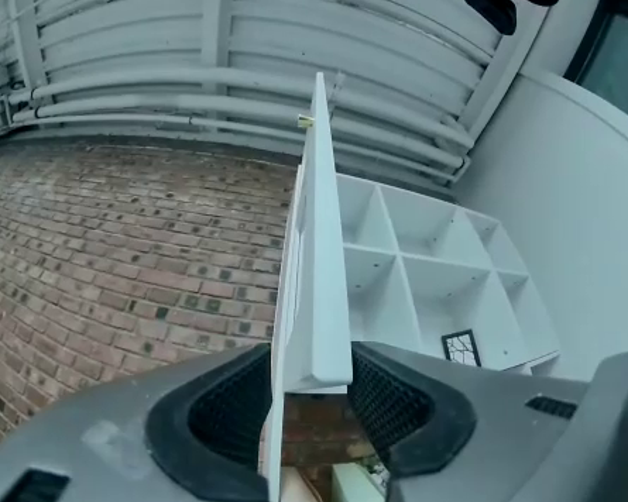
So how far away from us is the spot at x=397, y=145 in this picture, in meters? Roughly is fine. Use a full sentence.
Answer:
The spot at x=397, y=145 sits 1.18 m from the camera.
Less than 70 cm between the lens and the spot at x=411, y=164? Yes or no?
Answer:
No
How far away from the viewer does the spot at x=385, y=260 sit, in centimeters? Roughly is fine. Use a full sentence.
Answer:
The z-distance from the camera to the spot at x=385, y=260 is 56 cm.
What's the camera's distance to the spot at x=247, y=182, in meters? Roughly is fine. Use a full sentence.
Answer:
The estimated depth of the spot at x=247, y=182 from the camera is 1.03 m.
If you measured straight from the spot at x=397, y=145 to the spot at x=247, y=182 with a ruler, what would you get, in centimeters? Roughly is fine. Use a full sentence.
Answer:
distance from the spot at x=397, y=145 to the spot at x=247, y=182 is roughly 92 cm
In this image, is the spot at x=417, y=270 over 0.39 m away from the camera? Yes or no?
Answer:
Yes
